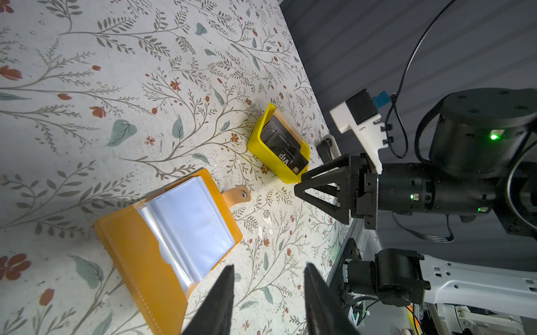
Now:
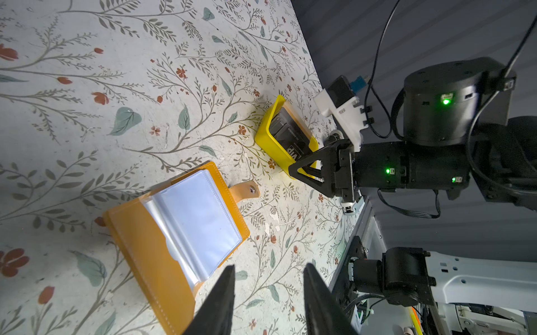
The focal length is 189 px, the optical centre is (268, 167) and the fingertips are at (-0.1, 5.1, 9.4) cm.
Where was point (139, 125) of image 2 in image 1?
[134, 136]
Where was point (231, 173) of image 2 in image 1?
[224, 179]
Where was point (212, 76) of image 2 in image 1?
[204, 87]
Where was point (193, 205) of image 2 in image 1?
[186, 210]
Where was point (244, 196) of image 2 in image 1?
[236, 201]
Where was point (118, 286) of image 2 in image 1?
[115, 288]
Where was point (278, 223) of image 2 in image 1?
[272, 227]
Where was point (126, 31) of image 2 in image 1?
[122, 49]
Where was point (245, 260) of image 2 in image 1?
[239, 262]
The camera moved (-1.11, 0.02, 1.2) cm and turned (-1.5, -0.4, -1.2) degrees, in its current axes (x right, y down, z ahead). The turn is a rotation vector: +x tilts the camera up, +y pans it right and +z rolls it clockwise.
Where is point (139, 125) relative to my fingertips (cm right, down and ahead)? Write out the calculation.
Same point in image 1: (134, 136)
Lens distortion: small
Corrected for the turn = (134, 136) rotated by (1.5, 0.4, 1.2) degrees = (136, 128)
Disparity in x = 136 - 139 = -3 px, too small to triangulate
Estimated depth ≈ 19.2 cm
Right of the camera ≈ -13.2 cm
Down from the camera ≈ -4.0 cm
From the fingertips = (right, down, depth) - fingertips = (-13.2, -4.0, 19.2) - (-0.1, 5.1, 9.4) = (-13.1, -9.1, 9.8) cm
Between the fingers? no
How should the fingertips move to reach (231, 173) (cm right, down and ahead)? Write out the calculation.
Same point in image 1: (224, 179)
Lens distortion: small
Corrected for the turn = (224, 179) rotated by (1.5, 0.4, 1.2) degrees = (225, 173)
Disparity in x = 225 - 231 = -6 px, too small to triangulate
Estimated depth ≈ 26.2 cm
Right of the camera = (x - centre x) × depth / focal length = (231 - 268) × 26.2 / 189 = -5.1 cm
Down from the camera = (y - centre y) × depth / focal length = (173 - 167) × 26.2 / 189 = 0.8 cm
From the fingertips = (right, down, depth) - fingertips = (-5.1, 0.8, 26.2) - (-0.1, 5.1, 9.4) = (-5.0, -4.3, 16.8) cm
Between the fingers? no
